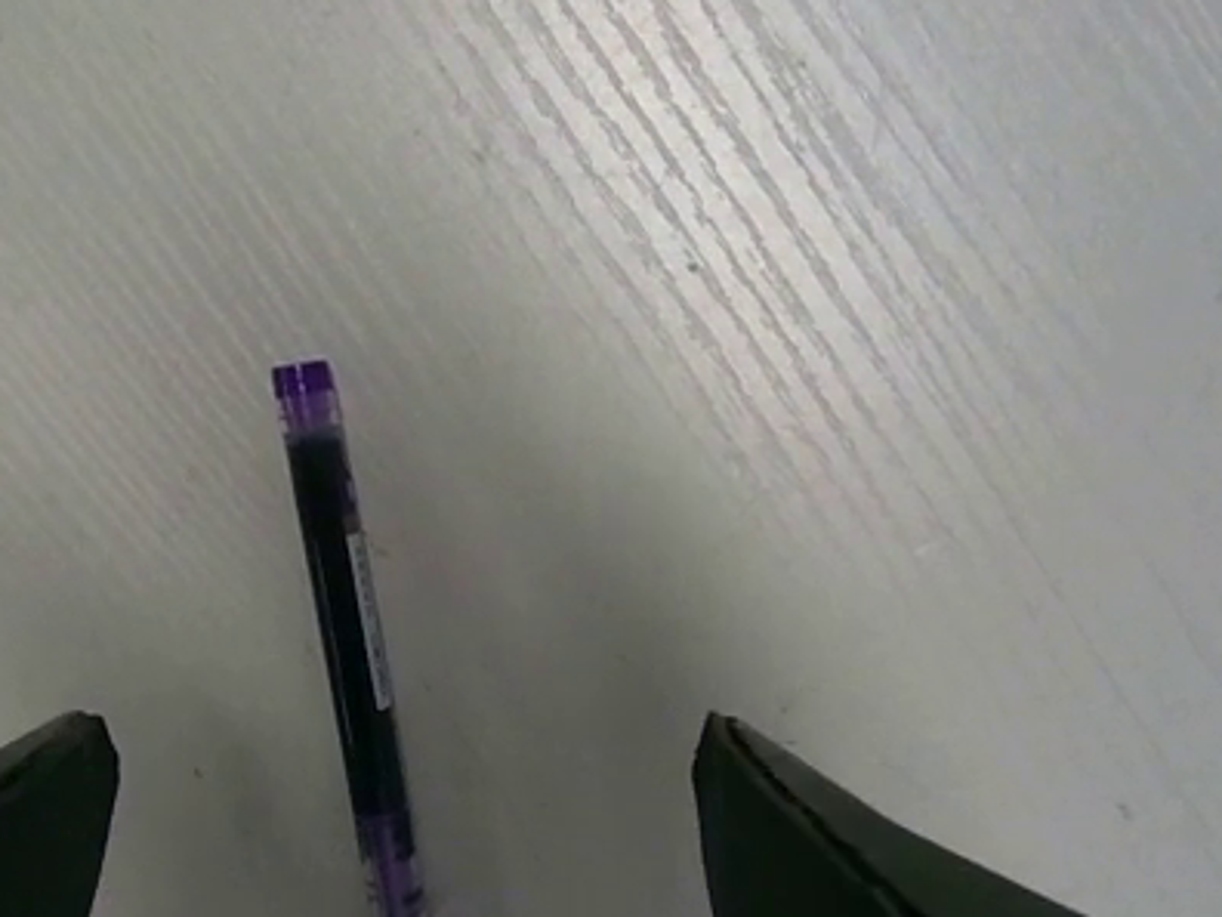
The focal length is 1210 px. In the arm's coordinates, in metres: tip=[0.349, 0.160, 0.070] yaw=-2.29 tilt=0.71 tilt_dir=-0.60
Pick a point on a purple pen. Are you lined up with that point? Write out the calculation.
Purple pen: pixel (307, 390)
Where the gripper would land, going straight down: (450, 647)
Offset right in the image ≈ -0.023 m
Offset up in the image ≈ 0.043 m
Image right, in the arm's axes = (cos(yaw), sin(yaw)) = (cos(-2.29), sin(-2.29)) = (-0.659, -0.752)
Image up, in the arm's axes = (-sin(yaw), cos(yaw)) = (0.752, -0.659)
Move = offset right · image right + offset up · image up = -0.023 · (-0.659, -0.752) + 0.043 · (0.752, -0.659) = (0.047, -0.011) m
New position = tip + move = (0.349, 0.160) + (0.047, -0.011) = (0.396, 0.149) m
Length of the move = √(0.047² + (-0.011)²) = 0.048 m
Lined up (within 0.02 m)? 0.048 ≥ 0.02, so no
